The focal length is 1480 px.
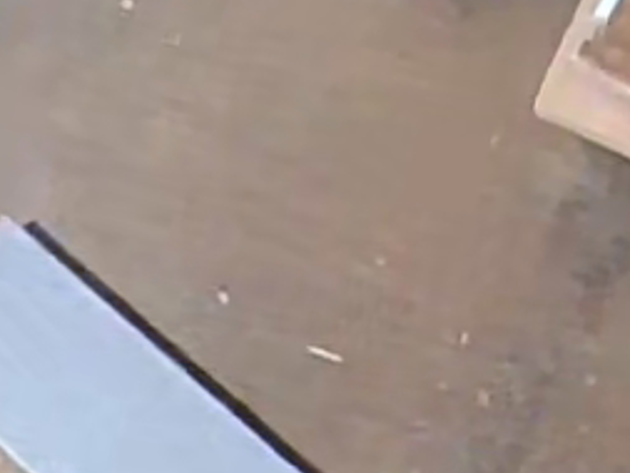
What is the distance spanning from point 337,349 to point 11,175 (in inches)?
5.48

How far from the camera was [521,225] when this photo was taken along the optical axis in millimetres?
573

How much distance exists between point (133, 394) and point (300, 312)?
70 mm

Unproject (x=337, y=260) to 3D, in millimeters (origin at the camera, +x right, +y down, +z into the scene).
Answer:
(8, 9, 559)

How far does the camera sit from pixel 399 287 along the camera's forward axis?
55.9cm

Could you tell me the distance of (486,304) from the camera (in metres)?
0.565

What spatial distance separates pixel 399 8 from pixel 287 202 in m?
0.095

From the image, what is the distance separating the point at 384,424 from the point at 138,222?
0.387 ft

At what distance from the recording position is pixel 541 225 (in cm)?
57.3

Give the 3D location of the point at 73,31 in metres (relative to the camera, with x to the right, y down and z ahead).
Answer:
(-0.095, -0.081, 0.576)

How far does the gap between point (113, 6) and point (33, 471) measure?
188 mm

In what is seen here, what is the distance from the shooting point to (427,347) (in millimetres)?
555

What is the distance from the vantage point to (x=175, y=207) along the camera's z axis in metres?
0.557

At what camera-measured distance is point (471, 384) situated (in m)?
0.553

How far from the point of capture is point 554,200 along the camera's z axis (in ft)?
1.889

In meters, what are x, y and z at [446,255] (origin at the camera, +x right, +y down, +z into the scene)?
(0.050, 0.007, 0.565)

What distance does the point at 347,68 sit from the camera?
0.580 m

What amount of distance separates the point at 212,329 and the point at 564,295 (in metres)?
0.135
